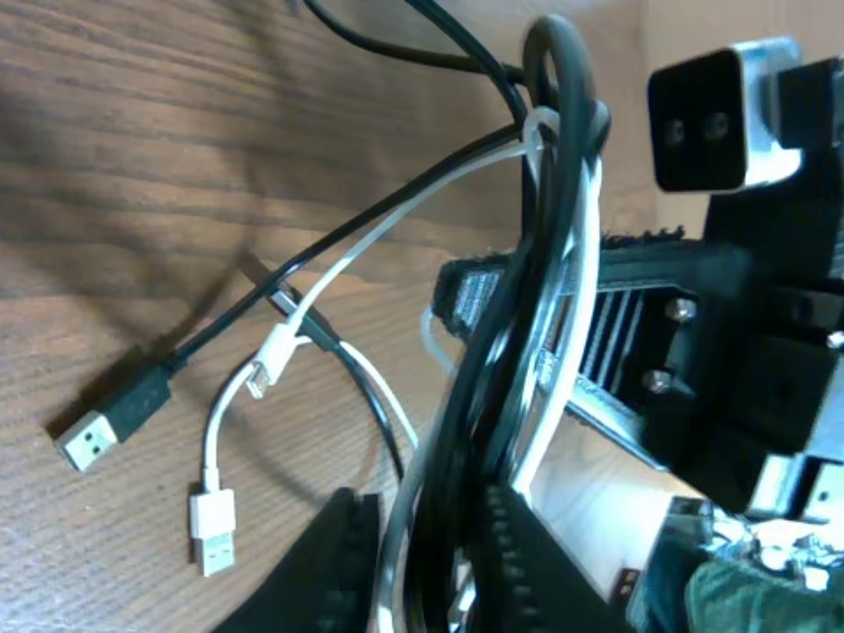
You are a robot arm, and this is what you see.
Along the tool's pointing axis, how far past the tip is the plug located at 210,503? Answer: 7.6 cm
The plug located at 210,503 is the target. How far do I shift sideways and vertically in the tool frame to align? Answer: Left by 7.4 cm, then down by 7.1 cm
